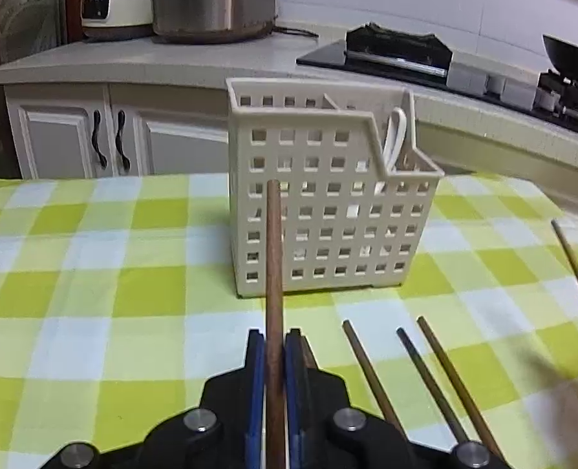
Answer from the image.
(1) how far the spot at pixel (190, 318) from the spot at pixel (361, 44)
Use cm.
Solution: 66.5
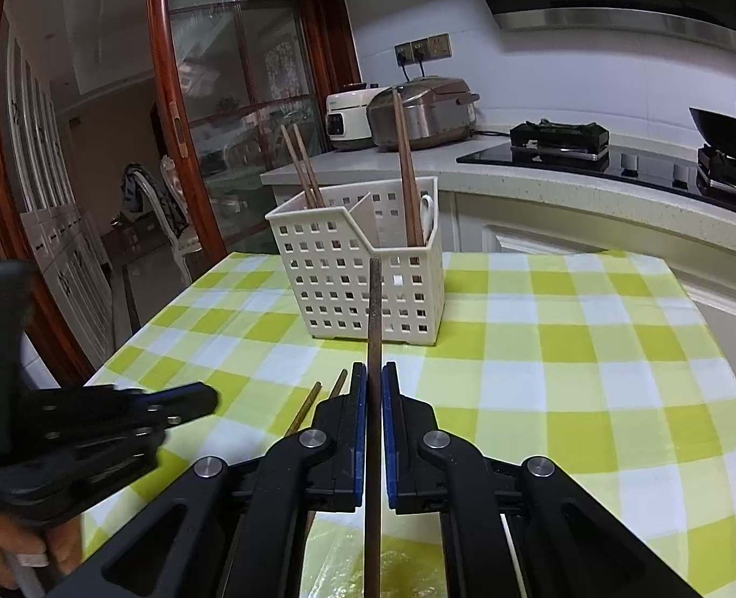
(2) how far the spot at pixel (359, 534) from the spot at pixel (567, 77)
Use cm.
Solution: 115.7
